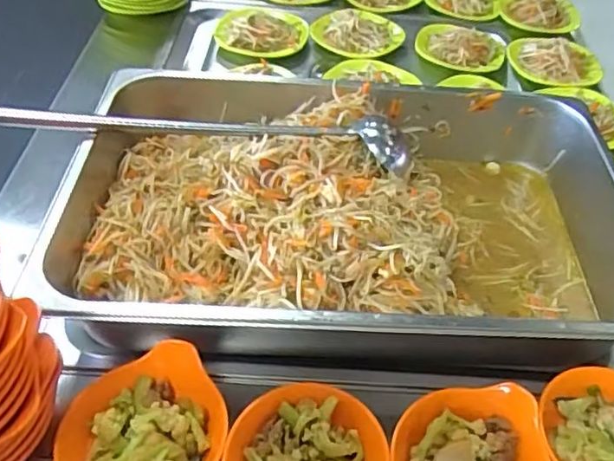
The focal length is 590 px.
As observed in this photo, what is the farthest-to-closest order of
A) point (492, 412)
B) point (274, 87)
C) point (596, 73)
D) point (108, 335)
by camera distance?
point (596, 73) → point (274, 87) → point (108, 335) → point (492, 412)

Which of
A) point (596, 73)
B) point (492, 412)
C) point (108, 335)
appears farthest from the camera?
point (596, 73)

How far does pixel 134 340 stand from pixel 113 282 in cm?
5.3

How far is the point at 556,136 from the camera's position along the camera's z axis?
2.109 feet

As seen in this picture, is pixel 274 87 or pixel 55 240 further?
pixel 274 87

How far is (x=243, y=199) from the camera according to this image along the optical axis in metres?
0.54

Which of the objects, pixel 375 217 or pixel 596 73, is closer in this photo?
pixel 375 217

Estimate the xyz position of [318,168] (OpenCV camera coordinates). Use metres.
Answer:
(0.011, -0.058, 0.553)

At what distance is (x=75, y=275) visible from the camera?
0.51 metres

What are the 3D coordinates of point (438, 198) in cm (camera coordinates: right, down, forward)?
(13.7, -3.3, 60.3)

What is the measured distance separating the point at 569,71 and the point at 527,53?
0.220 ft

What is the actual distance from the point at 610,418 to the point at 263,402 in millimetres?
270

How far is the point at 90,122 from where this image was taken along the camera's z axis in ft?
1.80

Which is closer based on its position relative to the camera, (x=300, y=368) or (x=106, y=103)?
(x=300, y=368)

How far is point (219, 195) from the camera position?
54.8 centimetres

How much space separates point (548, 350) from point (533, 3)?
657 mm

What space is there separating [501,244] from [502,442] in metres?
0.23

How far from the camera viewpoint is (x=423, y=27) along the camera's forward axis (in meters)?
0.87

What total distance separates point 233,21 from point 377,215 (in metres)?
0.46

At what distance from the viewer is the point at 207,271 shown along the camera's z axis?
0.53 metres

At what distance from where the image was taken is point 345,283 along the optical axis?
489mm

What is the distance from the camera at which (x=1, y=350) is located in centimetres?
35.9

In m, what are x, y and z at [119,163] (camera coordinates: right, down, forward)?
(-0.189, -0.068, 0.611)
